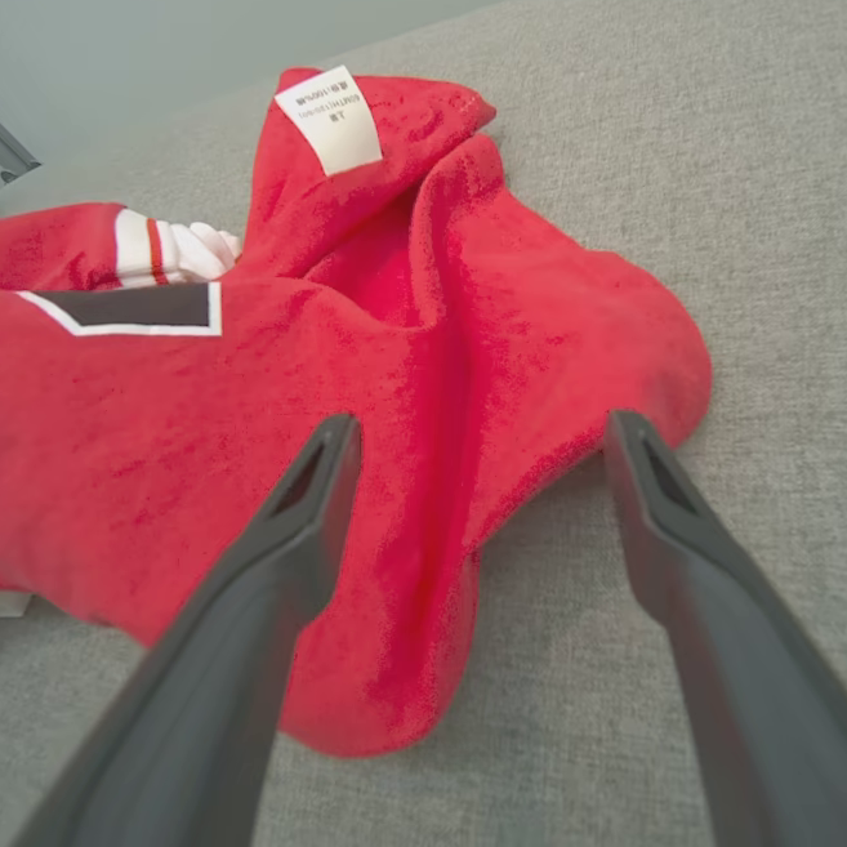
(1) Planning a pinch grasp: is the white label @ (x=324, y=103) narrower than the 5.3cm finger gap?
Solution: yes
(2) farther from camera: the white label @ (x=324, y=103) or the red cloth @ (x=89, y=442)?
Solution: the white label
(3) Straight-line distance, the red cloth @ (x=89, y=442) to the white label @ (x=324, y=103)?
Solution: 12.6cm
